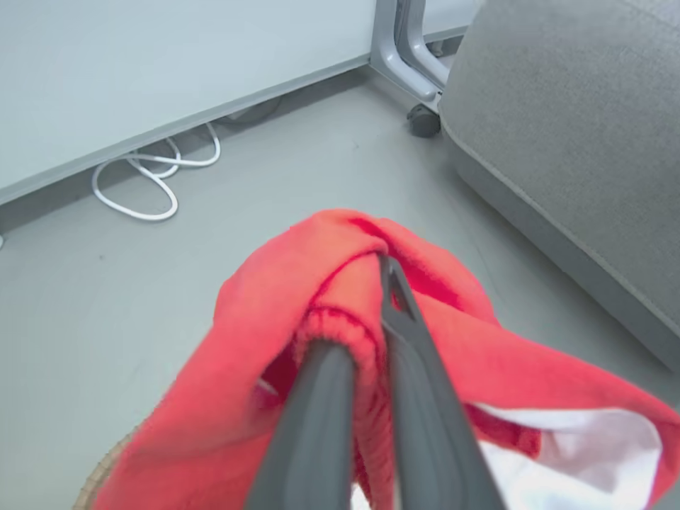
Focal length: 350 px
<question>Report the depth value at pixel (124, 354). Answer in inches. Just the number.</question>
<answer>17.1</answer>
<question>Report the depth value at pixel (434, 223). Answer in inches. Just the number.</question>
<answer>21.5</answer>
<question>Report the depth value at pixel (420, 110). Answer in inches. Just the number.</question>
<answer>24.7</answer>
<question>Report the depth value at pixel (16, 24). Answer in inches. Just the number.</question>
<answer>13.6</answer>
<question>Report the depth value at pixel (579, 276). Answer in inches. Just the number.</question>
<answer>16.7</answer>
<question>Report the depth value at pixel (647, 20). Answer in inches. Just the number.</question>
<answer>9.9</answer>
